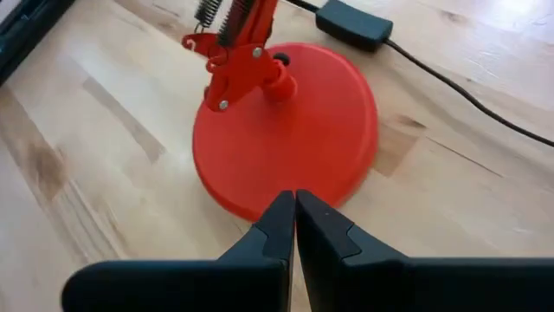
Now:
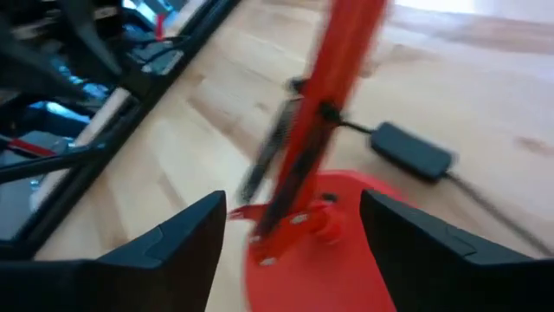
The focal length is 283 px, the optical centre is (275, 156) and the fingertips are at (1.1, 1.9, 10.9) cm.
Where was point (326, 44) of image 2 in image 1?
out of view
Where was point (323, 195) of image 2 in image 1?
[275, 56]
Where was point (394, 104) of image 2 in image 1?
out of view
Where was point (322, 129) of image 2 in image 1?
out of view
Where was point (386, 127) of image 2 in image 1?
[331, 2]
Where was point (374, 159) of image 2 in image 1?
[321, 38]
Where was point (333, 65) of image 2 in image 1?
out of view
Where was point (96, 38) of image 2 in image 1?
out of view
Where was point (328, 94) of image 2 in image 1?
out of view
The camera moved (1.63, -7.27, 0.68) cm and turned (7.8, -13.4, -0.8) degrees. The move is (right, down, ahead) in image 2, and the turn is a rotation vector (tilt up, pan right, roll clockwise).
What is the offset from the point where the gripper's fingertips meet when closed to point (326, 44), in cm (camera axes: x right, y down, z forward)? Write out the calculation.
In image 1: out of view, so can't triangulate
Depth ≈ 10.5 cm
Right of the camera = (x − centre x) × depth ÷ focal length = (326 − 275) × 10.5 ÷ 283 = 1.9 cm
Down from the camera = (y − centre y) × depth ÷ focal length = (44 − 156) × 10.5 ÷ 283 = -4.2 cm
Offset = (right, down, depth) − fingertips = (1.9, -4.2, 10.5) − (1.1, 1.9, 10.9) = (0.8, -6.1, -0.4) cm
Between the fingers? no
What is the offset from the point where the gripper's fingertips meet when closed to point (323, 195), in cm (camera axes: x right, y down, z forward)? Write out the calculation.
In image 1: (275, 56)
Lens distortion: small
Corrected for the turn = (275, 56) rotated by (-7.8, 13.4, 0.8) degrees = (342, 96)
Shift in y = 96 − 195 = -99 px
Pixels from centre = 96 − 156 = -60 px
Depth = (focal length × move down − pixels from centre × move ahead) ÷ shift = (283 × (-7.27) − (-60) × 0.68) ÷ (-99) = (-2057.41 − (-40.8)) ÷ (-99) = -2016.61 ÷ (-99) = 20.4 cm
Right of the camera = (x − centre x) × depth ÷ focal length = (323 − 275) × 20.4 ÷ 283 = 3.5 cm
Down from the camera = (y − centre y) × depth ÷ focal length = (195 − 156) × 20.4 ÷ 283 = 2.8 cm
Offset = (right, down, depth) − fingertips = (3.5, 2.8, 20.4) − (1.1, 1.9, 10.9) = (2.4, 0.9, 9.5) cm
Between the fingers? no
